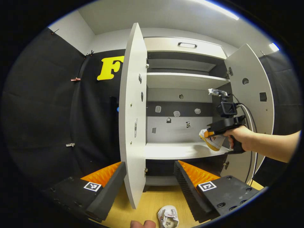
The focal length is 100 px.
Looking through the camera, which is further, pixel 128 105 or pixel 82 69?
pixel 82 69

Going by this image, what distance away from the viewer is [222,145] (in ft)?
1.647

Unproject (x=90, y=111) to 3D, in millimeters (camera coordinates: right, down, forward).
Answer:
(-585, -23, 832)

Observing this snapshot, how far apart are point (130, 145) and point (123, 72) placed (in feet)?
0.619

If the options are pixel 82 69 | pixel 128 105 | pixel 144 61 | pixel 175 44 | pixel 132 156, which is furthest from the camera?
pixel 82 69

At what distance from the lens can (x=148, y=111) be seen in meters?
0.723

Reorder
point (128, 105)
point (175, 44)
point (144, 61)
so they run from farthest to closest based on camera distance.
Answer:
point (175, 44) > point (144, 61) > point (128, 105)

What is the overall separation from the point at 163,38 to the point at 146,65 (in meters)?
0.285

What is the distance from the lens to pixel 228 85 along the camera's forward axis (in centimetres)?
46.0

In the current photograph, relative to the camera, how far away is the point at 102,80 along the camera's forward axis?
84.9 centimetres

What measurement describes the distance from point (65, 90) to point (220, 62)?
128.9 cm

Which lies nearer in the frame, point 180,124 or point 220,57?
point 220,57

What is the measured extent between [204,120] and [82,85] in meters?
1.210

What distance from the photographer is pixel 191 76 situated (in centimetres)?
47.1

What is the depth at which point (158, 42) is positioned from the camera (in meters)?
0.460

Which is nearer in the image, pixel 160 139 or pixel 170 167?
pixel 170 167

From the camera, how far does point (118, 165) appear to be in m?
0.135

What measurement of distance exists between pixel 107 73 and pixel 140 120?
0.809 meters

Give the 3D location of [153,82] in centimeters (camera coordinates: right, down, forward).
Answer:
(1.0, -22.1, 61.2)

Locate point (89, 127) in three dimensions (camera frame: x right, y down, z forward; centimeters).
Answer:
(-59.8, 14.2, 82.5)

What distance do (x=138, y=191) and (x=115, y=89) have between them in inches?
33.92

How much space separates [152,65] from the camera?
669 mm

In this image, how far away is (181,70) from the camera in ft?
2.334
